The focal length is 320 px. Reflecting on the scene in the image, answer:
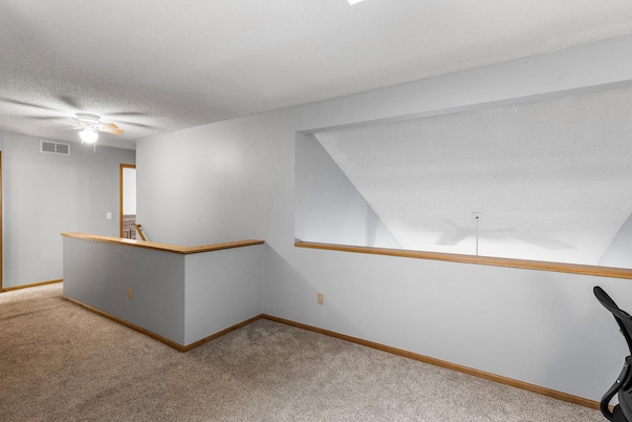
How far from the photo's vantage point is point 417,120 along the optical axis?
3.33m

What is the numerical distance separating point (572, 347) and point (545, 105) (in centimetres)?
187

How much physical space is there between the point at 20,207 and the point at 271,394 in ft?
16.5

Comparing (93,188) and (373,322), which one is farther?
(93,188)

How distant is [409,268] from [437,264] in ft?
0.81

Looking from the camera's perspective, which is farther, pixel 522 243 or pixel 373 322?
pixel 522 243

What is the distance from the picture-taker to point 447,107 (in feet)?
8.74

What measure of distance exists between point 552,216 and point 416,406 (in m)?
2.66

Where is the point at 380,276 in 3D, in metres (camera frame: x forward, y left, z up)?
(3.05, -0.61, -0.62)

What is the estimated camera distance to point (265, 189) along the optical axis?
380cm

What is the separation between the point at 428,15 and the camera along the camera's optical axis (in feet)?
6.17

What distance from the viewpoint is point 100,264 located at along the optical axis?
12.4 ft

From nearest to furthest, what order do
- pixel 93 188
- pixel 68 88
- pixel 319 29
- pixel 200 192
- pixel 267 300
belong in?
pixel 319 29 → pixel 68 88 → pixel 267 300 → pixel 200 192 → pixel 93 188

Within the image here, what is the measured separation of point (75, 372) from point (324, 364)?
6.54ft

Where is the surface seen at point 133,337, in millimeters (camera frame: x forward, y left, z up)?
(3175, 1826, -1265)

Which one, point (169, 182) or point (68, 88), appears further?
point (169, 182)

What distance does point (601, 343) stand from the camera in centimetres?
220

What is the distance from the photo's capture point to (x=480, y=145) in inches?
127

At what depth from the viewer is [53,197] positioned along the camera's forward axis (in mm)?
5146

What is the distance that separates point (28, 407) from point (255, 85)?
292 cm

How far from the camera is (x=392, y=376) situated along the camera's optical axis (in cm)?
256

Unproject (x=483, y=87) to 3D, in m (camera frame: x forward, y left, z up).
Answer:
(2.51, -1.29, 0.94)

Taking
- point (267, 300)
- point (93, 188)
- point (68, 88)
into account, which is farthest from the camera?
point (93, 188)
